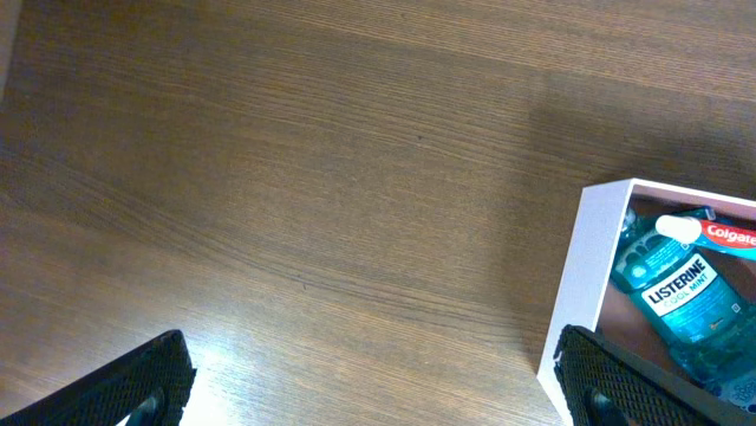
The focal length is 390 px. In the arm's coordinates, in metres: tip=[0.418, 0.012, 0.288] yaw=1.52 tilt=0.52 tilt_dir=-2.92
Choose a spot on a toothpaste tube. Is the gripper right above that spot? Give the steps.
Toothpaste tube: at (725, 238)
Spot straight below the gripper: (423, 259)
Offset right in the image ~ 0.240 m
Offset up in the image ~ 0.025 m
Image right, in the arm's axes = (cos(yaw), sin(yaw)) = (cos(1.52), sin(1.52)) = (0.051, 0.999)
Image up, in the arm's axes = (-sin(yaw), cos(yaw)) = (-0.999, 0.051)
Move = offset right * image right + offset up * image up = 0.240 * (0.051, 0.999) + 0.025 * (-0.999, 0.051) = (-0.013, 0.241) m
Target = tip + move = (0.418, 0.012) + (-0.013, 0.241) = (0.405, 0.253) m
Distance to move = sqrt((-0.013)**2 + 0.241**2) = 0.241 m
Lined up (within 0.02 m)? 0.241 >= 0.02, so no
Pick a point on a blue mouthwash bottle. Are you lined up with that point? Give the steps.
Blue mouthwash bottle: at (699, 314)
Spot straight below the gripper: (423, 259)
Offset right in the image ~ 0.231 m
Offset up in the image ~ -0.037 m
Image right, in the arm's axes = (cos(yaw), sin(yaw)) = (cos(1.52), sin(1.52)) = (0.051, 0.999)
Image up, in the arm's axes = (-sin(yaw), cos(yaw)) = (-0.999, 0.051)
Move = offset right * image right + offset up * image up = 0.231 * (0.051, 0.999) + (-0.037) * (-0.999, 0.051) = (0.049, 0.229) m
Target = tip + move = (0.418, 0.012) + (0.049, 0.229) = (0.467, 0.241) m
Distance to move = sqrt(0.049**2 + 0.229**2) = 0.234 m
Lined up (within 0.02 m)? 0.234 >= 0.02, so no
